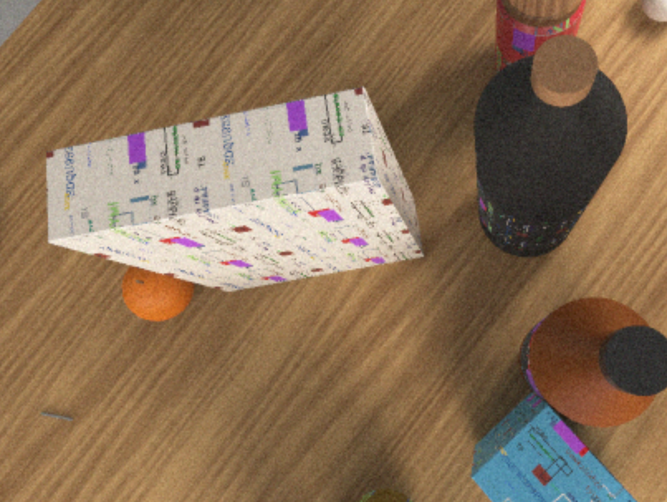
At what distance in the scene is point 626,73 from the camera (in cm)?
59.3

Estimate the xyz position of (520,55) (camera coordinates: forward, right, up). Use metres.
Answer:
(0.535, 0.158, 0.165)

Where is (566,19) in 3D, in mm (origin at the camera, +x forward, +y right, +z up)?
(481, 179, 178)

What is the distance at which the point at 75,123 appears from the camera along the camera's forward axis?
0.715 metres

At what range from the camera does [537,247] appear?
53.7cm

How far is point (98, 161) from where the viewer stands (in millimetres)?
389

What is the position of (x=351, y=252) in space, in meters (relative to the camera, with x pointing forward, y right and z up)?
(0.541, 0.016, -0.001)

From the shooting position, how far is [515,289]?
0.586 meters

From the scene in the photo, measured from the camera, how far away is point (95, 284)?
679 millimetres

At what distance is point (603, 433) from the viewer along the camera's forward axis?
55.1 cm

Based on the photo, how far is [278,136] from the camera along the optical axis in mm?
367

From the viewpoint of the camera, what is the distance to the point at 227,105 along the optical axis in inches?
26.77
